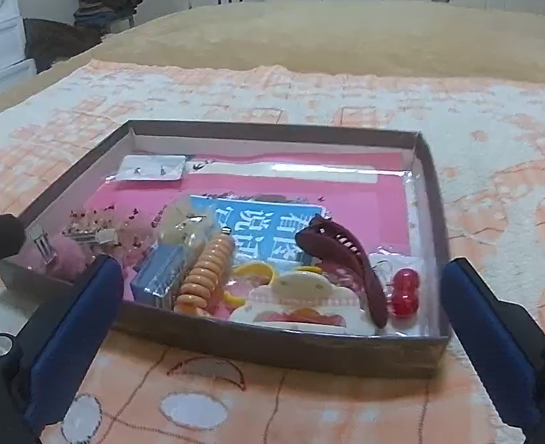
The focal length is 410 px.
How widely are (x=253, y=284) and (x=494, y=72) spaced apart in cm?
61.9

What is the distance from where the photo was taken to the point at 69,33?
1498mm

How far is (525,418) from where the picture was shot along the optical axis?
6.2 cm

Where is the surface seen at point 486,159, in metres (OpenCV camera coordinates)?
(0.210, -0.054, 0.352)

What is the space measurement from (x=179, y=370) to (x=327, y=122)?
12.90 inches

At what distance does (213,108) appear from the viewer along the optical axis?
0.513 meters

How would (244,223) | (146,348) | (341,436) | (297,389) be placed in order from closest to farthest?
(341,436), (297,389), (146,348), (244,223)

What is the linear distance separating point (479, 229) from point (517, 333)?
23.0 cm

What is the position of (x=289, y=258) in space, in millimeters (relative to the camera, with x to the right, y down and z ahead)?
(12, 25, 281)

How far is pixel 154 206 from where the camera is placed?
0.338m

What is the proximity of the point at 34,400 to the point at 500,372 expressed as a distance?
0.095 metres

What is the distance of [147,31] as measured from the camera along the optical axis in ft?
3.582

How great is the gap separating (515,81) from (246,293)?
589 mm

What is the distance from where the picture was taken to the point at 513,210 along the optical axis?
28.8 centimetres

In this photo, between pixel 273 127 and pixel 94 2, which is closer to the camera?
pixel 273 127

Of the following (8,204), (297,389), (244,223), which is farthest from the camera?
(8,204)

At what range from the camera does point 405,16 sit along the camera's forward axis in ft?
3.566

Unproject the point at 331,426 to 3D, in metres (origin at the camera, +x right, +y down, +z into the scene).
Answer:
(0.028, 0.102, 0.179)

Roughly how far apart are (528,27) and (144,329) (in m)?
1.362

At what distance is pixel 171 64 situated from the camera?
728 mm

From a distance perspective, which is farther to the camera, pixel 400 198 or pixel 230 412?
pixel 400 198

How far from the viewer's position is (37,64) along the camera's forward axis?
1450 mm

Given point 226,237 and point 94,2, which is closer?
point 226,237
